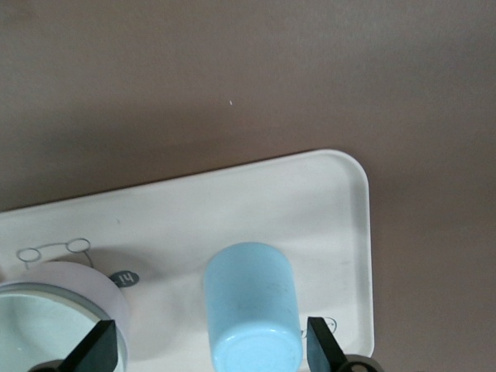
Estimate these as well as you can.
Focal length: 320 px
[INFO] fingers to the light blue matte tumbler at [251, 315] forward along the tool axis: 1.2 inches.
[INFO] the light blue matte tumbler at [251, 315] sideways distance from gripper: Right 0.8 inches.
